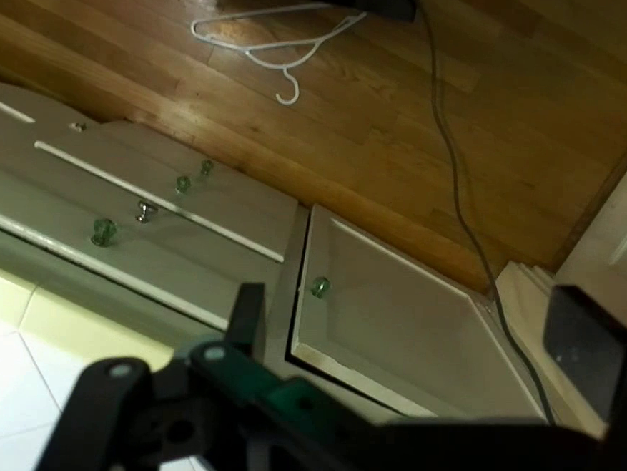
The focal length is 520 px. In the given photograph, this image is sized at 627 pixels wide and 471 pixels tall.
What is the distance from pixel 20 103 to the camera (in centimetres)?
102.5

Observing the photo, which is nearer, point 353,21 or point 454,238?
point 353,21

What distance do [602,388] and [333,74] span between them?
1.266 m

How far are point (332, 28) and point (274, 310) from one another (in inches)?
32.84

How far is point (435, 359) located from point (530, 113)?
2.639 feet

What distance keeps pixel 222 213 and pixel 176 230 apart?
0.173 meters

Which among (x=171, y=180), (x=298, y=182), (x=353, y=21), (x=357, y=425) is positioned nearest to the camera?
(x=357, y=425)

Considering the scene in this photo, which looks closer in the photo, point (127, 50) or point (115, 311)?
point (115, 311)

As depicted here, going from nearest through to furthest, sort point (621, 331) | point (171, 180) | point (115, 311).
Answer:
point (621, 331) < point (115, 311) < point (171, 180)

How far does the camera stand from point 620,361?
12.4 cm

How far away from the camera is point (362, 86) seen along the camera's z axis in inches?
52.21

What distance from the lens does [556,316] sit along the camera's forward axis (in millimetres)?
154

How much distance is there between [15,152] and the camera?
78.2cm

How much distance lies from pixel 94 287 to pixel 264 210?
0.602 meters

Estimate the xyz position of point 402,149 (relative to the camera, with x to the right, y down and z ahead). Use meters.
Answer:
(0.230, -0.222, 1.370)

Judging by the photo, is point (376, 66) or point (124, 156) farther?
point (376, 66)

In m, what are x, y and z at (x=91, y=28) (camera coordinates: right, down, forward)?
(-0.544, -0.506, 1.288)

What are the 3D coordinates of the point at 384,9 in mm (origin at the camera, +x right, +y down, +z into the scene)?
(153, -490, 1151)

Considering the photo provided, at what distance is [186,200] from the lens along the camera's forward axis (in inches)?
36.86

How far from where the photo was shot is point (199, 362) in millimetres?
111

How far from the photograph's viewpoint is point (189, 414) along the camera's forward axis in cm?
11.3

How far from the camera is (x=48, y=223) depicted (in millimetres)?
621

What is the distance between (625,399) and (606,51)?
4.793ft
